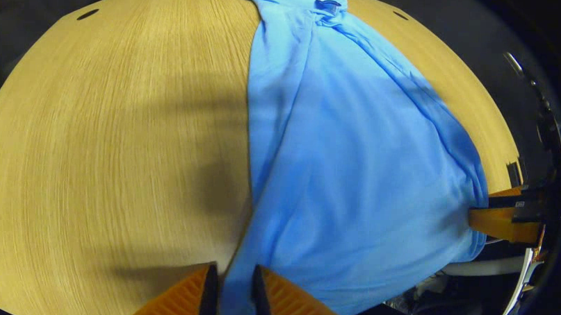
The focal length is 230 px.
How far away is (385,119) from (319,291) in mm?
190

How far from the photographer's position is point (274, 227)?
0.473 feet

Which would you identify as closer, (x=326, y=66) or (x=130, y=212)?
(x=130, y=212)

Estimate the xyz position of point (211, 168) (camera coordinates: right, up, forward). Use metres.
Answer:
(-0.050, -0.008, 0.156)

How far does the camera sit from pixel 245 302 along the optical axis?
117 millimetres

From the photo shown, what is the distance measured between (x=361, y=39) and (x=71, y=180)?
16.17 inches

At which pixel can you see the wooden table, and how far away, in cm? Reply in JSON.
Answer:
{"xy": [103, 154], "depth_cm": 13.9}

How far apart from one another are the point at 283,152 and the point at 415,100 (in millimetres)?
208

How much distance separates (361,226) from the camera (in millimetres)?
159

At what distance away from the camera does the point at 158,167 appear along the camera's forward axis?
0.480ft

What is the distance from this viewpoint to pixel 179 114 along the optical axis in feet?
0.55

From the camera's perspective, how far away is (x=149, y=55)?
19.4cm

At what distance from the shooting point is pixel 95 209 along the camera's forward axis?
12.0 cm

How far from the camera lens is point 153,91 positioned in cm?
17.4

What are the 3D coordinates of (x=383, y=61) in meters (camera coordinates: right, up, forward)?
(0.152, 0.158, 0.265)

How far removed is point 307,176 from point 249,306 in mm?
114

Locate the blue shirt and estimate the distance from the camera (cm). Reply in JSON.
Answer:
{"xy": [347, 167], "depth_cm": 17.8}

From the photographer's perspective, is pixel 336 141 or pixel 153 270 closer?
pixel 153 270
